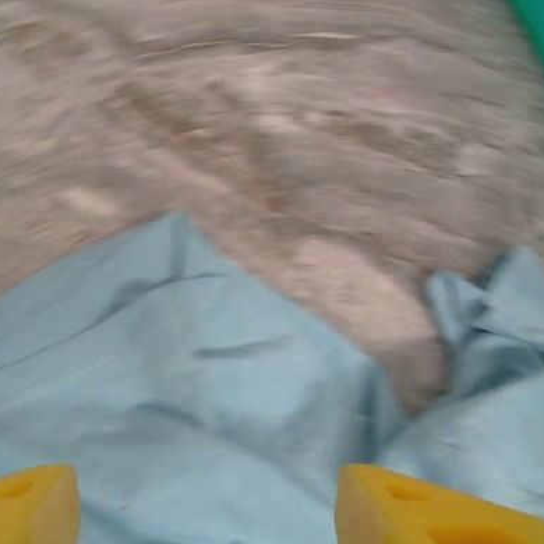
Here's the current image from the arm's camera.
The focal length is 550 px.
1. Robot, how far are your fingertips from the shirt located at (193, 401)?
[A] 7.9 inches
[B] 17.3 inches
A
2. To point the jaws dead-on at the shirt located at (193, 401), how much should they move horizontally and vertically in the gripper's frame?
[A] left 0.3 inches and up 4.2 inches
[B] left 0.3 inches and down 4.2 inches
B
